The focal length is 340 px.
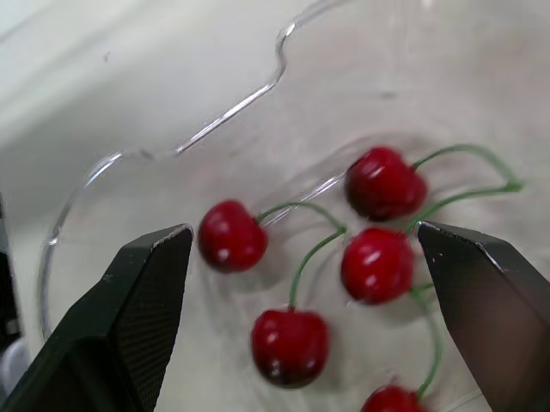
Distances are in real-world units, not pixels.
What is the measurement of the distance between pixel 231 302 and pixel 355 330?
0.185 feet

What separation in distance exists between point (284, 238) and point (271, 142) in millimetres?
49

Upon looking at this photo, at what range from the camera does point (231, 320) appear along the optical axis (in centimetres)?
15.4

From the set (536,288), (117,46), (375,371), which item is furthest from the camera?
(117,46)

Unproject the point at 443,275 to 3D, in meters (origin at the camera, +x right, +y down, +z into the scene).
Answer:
(0.044, 0.017, 0.087)

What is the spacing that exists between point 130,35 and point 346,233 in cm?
18.8

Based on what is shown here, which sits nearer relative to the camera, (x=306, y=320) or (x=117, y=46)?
(x=306, y=320)

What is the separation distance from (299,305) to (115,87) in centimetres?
17.4

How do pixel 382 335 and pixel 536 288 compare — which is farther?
pixel 382 335

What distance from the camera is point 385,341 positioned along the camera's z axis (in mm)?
131

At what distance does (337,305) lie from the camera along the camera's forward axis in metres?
0.140

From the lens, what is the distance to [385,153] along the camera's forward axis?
13.4cm

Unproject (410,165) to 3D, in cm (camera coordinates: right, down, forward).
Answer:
(5.7, -1.9, 13.9)

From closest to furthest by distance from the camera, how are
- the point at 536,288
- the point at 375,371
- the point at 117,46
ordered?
the point at 536,288 < the point at 375,371 < the point at 117,46

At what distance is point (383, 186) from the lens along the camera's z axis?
0.430ft

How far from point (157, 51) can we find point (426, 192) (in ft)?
0.573

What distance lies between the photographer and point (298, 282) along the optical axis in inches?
5.78

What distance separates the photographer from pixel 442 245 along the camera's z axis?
88mm

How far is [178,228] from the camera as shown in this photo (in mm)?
93

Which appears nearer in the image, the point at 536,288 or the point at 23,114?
the point at 536,288

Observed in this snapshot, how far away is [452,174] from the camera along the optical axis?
135mm

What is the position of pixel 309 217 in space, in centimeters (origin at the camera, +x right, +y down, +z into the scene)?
(1.6, 0.4, 15.2)
